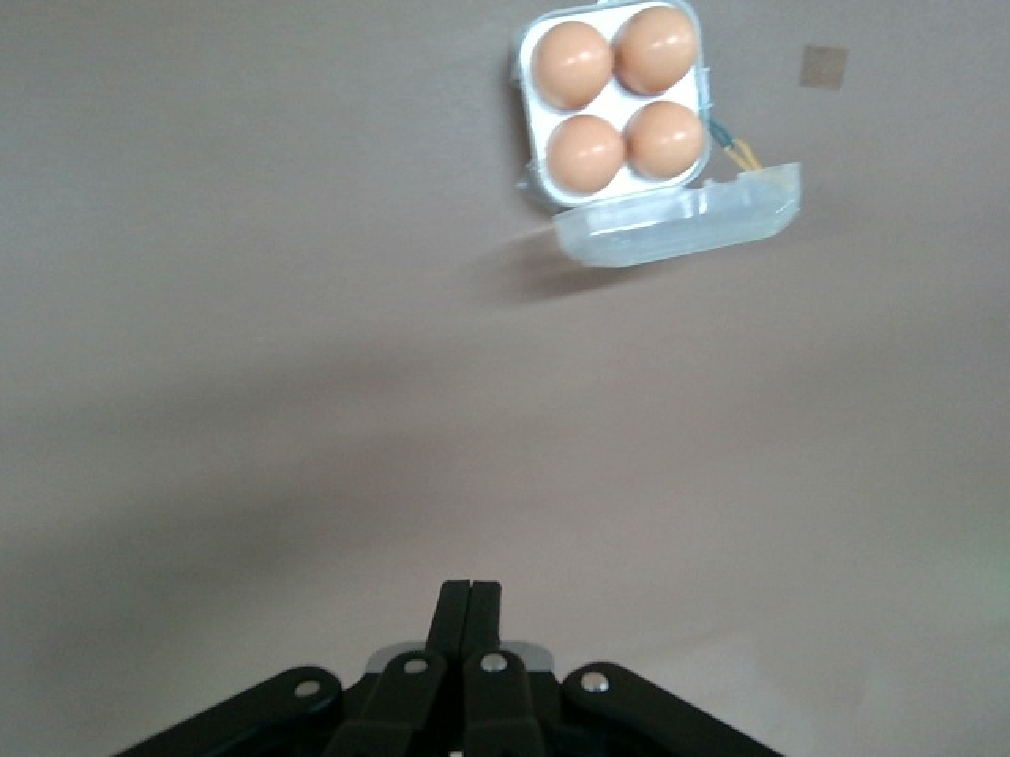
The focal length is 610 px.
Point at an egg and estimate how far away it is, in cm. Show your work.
Position in the image: (573, 55)
Edges: (543, 37), (599, 93)
Span in pixels = √((599 - 543)² + (93 - 37)²) = 79 px
Physical span ≈ 4.1 cm
Depth = focal length · physical span / span in pixels = 610 · 4.1 / 79 = 31.7 cm
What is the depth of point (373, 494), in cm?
41.1
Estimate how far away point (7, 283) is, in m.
0.343
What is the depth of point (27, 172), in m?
0.330
